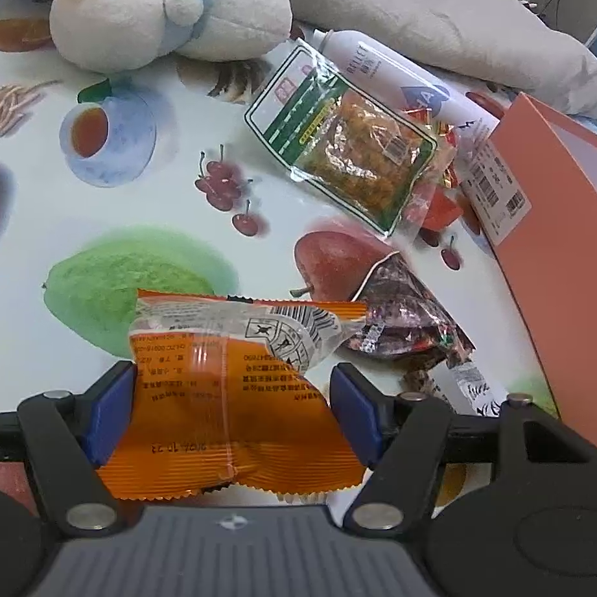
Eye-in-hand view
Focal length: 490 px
Which would the camera see as farther away: the orange packet near (223, 403) or the green packet near (335, 140)? Answer: the green packet
How far does the green packet near (335, 140) extend at its longest? Round it. Answer: 14cm
How far off is the fruit-print bedsheet near (29, 187) from whoever took this picture? Round it. Answer: 28cm
